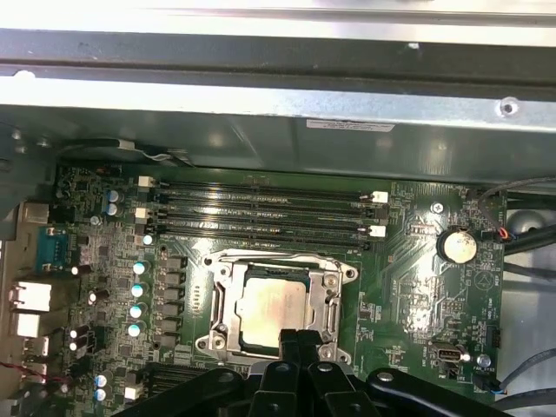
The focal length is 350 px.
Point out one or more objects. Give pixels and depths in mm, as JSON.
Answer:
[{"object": "green motherboard", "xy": [408, 287], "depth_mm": 224}, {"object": "cpu", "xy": [268, 304], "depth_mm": 222}]

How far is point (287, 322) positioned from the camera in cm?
22.1

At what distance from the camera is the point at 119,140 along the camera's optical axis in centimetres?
19.0

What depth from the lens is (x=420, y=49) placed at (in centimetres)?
7.7

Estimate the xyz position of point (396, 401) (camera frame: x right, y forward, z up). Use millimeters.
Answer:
(36, 103, -57)

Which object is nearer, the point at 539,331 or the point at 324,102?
the point at 324,102

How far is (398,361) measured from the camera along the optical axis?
22.3 cm

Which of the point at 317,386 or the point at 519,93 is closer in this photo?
the point at 519,93

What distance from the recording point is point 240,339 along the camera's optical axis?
0.742 feet

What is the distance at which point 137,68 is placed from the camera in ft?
0.274

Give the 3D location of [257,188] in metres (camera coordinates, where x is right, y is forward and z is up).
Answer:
(-0.013, 0.230, 0.017)

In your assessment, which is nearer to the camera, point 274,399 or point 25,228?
point 274,399

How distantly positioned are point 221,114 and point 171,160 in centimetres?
16.0

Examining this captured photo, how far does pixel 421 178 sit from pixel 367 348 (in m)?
0.115

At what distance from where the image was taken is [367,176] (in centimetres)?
21.8

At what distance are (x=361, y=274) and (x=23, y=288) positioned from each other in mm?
215

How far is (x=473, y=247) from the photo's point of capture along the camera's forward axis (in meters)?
0.215

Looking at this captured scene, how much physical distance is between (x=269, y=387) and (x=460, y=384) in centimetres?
17.8
